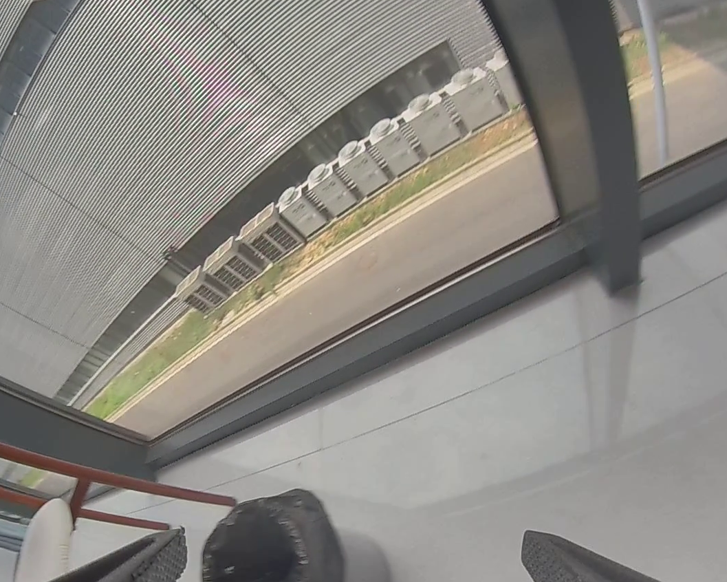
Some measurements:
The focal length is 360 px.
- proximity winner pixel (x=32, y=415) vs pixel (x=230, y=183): Pixel (x=230, y=183).
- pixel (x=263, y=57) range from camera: 16.7 in.
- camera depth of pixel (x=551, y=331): 23.3 in.
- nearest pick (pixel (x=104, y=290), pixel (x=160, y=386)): Pixel (x=104, y=290).
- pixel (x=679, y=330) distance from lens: 18.0 in.
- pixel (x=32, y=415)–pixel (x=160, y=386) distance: 18.3 in.
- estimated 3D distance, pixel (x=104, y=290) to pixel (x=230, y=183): 15.1 in.
